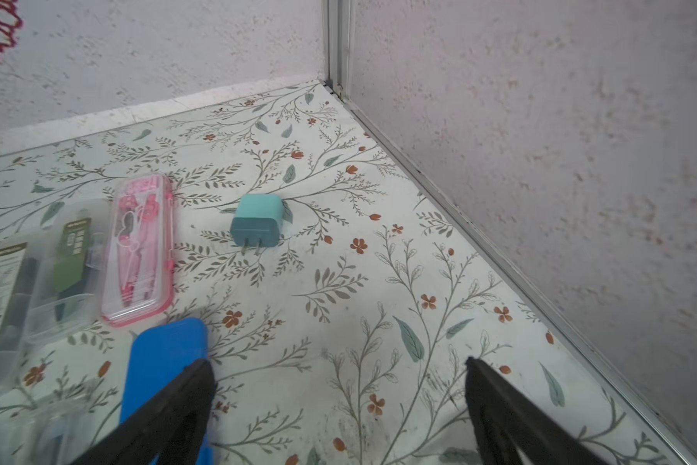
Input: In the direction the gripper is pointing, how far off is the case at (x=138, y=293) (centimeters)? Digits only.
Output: 10.8
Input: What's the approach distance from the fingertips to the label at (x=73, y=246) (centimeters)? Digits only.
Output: 14.0
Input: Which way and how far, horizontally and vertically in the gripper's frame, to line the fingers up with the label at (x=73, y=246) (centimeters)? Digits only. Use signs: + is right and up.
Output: (-24.5, -3.1)
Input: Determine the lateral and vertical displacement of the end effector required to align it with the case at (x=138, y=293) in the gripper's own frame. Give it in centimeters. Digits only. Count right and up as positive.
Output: (-17.0, -5.4)
